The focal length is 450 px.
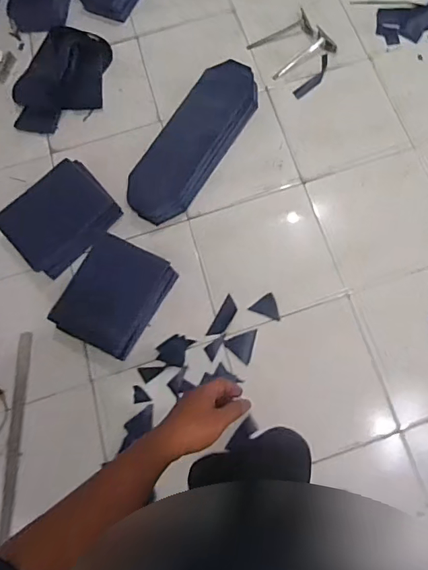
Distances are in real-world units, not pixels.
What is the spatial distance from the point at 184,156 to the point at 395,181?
0.70 m

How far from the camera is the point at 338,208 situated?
144.5 cm

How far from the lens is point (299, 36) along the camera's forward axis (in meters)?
1.54

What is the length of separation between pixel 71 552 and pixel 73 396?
104.5 centimetres

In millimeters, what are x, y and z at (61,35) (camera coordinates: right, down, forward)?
(-556, -924, 1646)

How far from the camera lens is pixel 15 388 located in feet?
4.78

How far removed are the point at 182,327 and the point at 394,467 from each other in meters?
0.72

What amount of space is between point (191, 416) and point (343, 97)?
1.33 metres

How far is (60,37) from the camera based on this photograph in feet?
5.39

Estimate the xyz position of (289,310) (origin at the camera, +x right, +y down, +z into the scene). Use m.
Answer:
(0.233, 0.072, 1.368)

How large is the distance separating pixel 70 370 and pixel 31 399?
0.13 metres

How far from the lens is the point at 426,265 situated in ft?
4.34

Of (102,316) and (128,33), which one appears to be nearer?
(102,316)

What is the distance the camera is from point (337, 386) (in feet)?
4.38

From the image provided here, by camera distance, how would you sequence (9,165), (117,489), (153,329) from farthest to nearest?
(9,165) → (153,329) → (117,489)

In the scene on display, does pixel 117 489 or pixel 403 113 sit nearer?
pixel 117 489

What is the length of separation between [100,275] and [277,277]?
0.55 metres

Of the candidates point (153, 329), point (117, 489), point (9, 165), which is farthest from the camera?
point (9, 165)

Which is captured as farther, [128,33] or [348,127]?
[128,33]

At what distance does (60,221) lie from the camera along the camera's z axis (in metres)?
1.48

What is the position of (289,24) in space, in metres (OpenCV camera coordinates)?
(0.281, -0.975, 1.552)

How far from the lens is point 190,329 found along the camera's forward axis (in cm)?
139.9

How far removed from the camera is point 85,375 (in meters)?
1.44
